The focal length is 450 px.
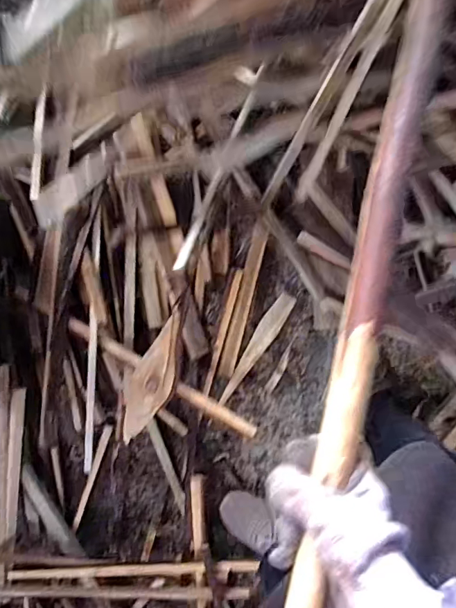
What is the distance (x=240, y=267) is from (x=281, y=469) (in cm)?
55.6

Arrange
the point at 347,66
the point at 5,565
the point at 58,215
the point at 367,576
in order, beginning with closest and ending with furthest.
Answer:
the point at 367,576, the point at 347,66, the point at 58,215, the point at 5,565

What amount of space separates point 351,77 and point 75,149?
513 mm

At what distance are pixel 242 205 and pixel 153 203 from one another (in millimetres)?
164

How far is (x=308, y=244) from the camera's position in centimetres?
80.3

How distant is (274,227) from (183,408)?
0.395 m

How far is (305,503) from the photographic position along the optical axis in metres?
0.306

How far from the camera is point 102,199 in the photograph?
0.801 m

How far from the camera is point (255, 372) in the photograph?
0.875 metres

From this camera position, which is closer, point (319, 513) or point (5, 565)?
point (319, 513)

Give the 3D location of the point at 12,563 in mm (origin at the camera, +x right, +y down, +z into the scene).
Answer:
(-435, 523, 899)

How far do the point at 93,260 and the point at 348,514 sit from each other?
2.071ft

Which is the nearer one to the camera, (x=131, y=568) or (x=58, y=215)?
(x=58, y=215)

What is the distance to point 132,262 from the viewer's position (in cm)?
83.5

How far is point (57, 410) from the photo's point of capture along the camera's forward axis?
34.77 inches

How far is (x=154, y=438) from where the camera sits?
2.867ft

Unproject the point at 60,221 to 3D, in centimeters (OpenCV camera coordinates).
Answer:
(-30.0, -14.7, 80.0)

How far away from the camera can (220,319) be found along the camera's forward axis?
33.98 inches

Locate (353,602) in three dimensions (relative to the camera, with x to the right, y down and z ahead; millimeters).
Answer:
(80, 191, 285)

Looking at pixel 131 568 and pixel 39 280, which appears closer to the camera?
pixel 39 280

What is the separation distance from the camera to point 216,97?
2.259 ft

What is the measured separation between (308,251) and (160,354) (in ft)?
1.059

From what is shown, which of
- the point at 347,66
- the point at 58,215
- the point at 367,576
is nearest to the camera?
the point at 367,576
